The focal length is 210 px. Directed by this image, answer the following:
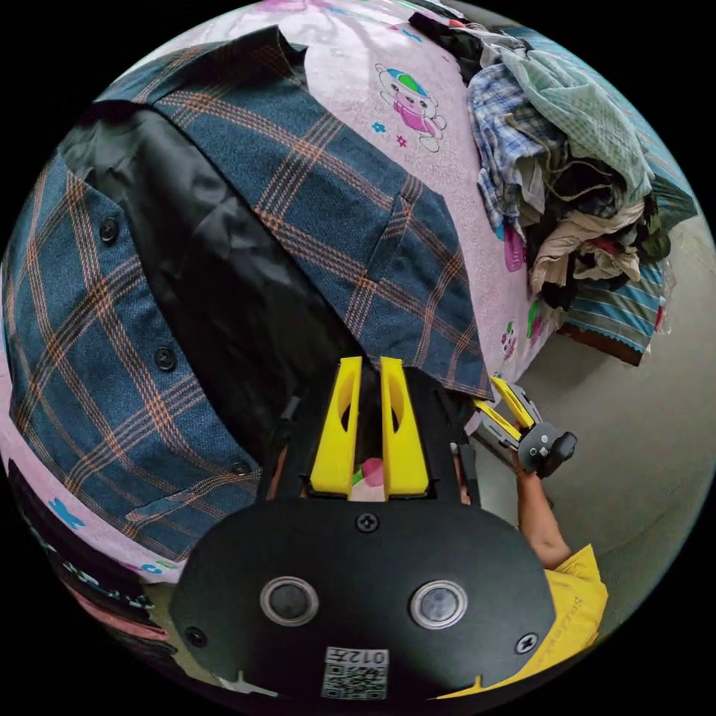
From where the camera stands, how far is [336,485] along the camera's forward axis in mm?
62

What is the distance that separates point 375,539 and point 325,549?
0.01m

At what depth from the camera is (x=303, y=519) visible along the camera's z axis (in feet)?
0.15

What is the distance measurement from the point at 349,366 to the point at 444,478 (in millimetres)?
73

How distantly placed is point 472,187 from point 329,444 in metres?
0.34

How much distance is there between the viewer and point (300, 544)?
0.04 metres

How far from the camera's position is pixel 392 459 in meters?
0.07

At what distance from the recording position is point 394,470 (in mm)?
66

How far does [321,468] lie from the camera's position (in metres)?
0.07

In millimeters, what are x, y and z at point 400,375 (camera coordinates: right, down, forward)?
(20, 6, 106)

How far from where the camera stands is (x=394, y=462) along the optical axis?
0.224ft

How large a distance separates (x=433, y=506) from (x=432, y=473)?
0.01 meters

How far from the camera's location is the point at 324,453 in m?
0.07

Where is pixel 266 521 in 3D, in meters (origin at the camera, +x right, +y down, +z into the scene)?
(-0.026, 0.044, 0.044)

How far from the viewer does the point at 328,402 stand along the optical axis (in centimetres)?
9.1

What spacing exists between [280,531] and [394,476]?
0.04 metres

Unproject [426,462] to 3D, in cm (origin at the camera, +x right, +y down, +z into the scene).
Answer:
(2.3, 3.6, 6.8)
